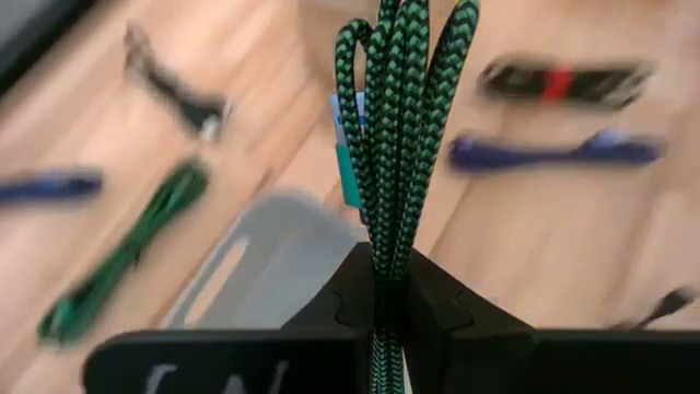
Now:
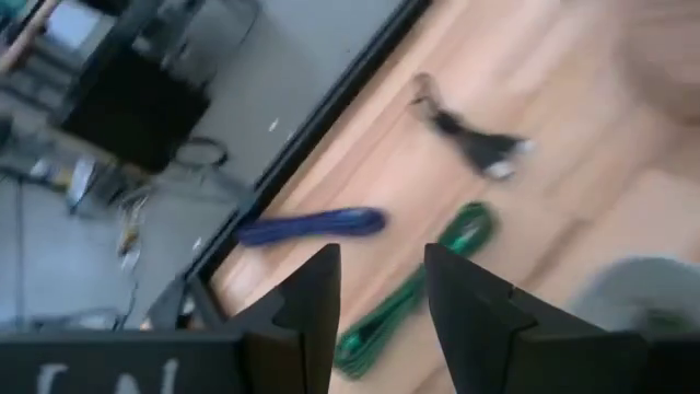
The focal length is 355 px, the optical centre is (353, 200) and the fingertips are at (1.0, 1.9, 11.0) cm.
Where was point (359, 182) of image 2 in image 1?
[69, 141]
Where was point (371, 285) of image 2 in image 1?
[86, 250]
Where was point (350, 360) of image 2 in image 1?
[61, 329]
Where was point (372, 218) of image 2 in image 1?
[81, 186]
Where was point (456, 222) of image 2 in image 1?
[170, 180]
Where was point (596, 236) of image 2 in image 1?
[281, 183]
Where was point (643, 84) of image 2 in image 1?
[313, 66]
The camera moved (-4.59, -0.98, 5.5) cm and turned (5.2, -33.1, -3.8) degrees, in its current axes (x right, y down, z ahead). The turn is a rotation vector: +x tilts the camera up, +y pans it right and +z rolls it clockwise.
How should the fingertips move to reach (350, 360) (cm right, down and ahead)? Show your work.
Match in image 1: (61, 329)
Lens distortion: too large to triangulate
Depth by eye ~ 27.1 cm
Right of the camera = (x - centre x) * depth / focal length = (350 - 353) * 27.1 / 355 = -0.2 cm
Down from the camera = (y - centre y) * depth / focal length = (360 - 200) * 27.1 / 355 = 12.2 cm
Offset = (right, down, depth) - fingertips = (-0.2, 12.2, 27.1) - (1.0, 1.9, 11.0) = (-1.2, 10.3, 16.1) cm
Between the fingers? no
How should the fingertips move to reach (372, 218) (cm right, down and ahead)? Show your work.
Match in image 1: (81, 186)
Lens distortion: small
With the camera's turn undone = (81, 186) rotated by (-5.2, 33.1, 3.8) degrees = (326, 210)
Parallax in x = 326 - 372 = -46 px
Pixels from centre = 326 - 353 = -27 px
Depth = (focal length * move right - pixels from centre * move ahead) / parallax = (355 * (-4.59) - (-27) * 5.5) / (-46) = (-1629.45 - (-148.5)) / (-46) = -1480.95 / (-46) = 32.2 cm
Right of the camera = (x - centre x) * depth / focal length = (372 - 353) * 32.2 / 355 = 1.7 cm
Down from the camera = (y - centre y) * depth / focal length = (218 - 200) * 32.2 / 355 = 1.6 cm
Offset = (right, down, depth) - fingertips = (1.7, 1.6, 32.2) - (1.0, 1.9, 11.0) = (0.7, -0.3, 21.2) cm
Between the fingers? no
